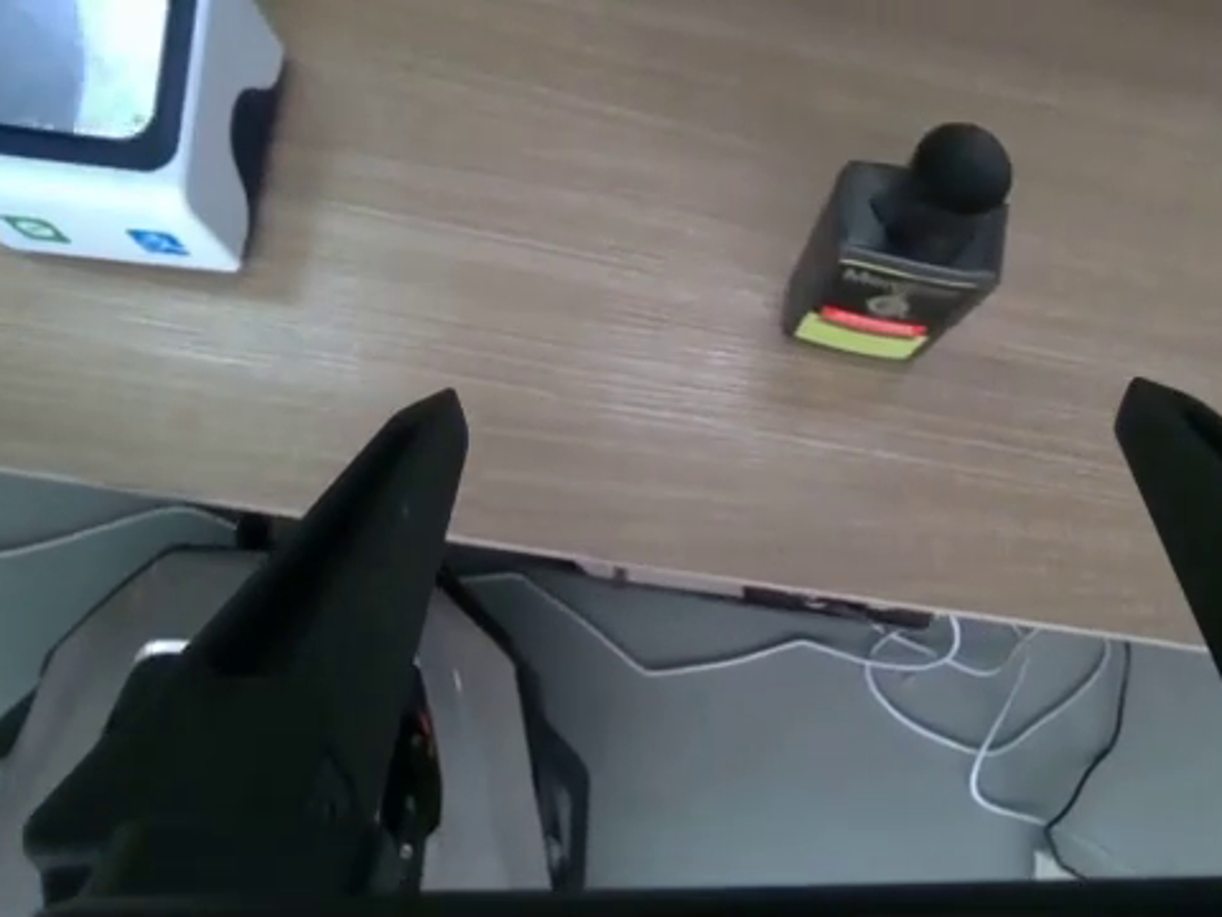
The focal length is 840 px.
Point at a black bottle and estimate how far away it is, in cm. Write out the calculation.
Location: (897, 268)
Endpoints: (819, 223), (1002, 254)
Size in the image = √((1002 − 819)² + (254 − 223)²) = 186 px
Physical size ≈ 6.6 cm
Depth = focal length × physical size ÷ size in the image = 840 × 6.6 ÷ 186 = 29.8 cm
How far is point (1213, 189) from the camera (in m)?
0.45
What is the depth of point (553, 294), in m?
0.38
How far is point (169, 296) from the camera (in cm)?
34.8
